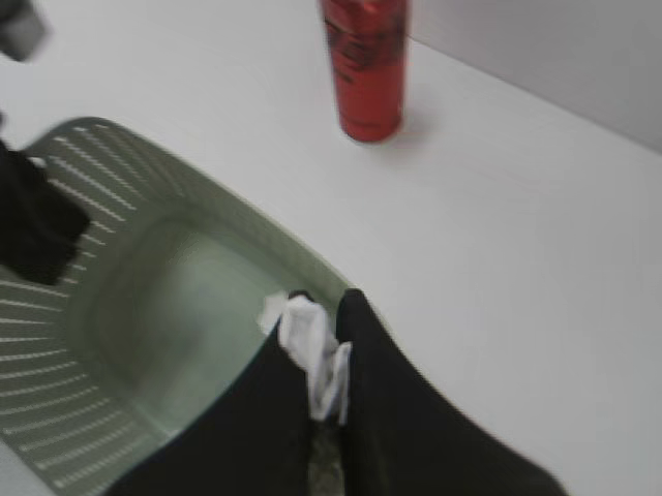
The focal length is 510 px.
the spot at 548,188/the spot at 96,185 farther from lens:
The spot at 548,188.
the spot at 408,94 depth from viewpoint:
43.7 centimeters.
the spot at 322,295 distance to camera:
35.3 centimeters.
the spot at 321,244 camera depth:
39.0 centimeters.
the spot at 322,295 distance from the spot at 408,94:
19.6 centimeters.
line length the spot at 121,223 to the spot at 568,76:
34.5 centimeters.
estimated depth of the spot at 568,76:
38.9 centimeters.
depth at the spot at 121,223:
34.9 centimeters.
